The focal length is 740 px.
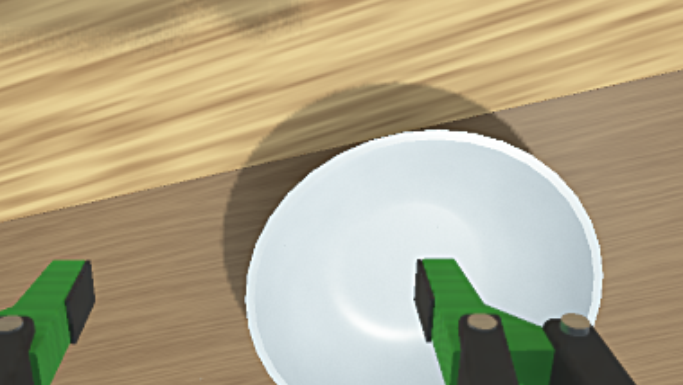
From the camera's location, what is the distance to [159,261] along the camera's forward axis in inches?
10.94

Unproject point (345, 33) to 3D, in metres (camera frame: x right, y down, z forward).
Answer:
(0.001, -0.054, 0.251)

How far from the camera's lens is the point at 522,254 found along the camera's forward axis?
276 mm

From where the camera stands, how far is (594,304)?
26.0 cm

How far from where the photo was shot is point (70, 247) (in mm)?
273

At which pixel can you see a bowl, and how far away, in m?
(363, 265), 0.279 m

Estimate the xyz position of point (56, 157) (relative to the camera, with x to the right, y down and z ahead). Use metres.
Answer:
(-0.103, -0.013, 0.260)

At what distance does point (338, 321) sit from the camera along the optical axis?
28.5 cm

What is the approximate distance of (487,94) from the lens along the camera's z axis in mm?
262

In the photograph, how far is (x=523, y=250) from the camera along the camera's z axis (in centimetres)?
27.5

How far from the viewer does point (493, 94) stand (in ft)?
0.861
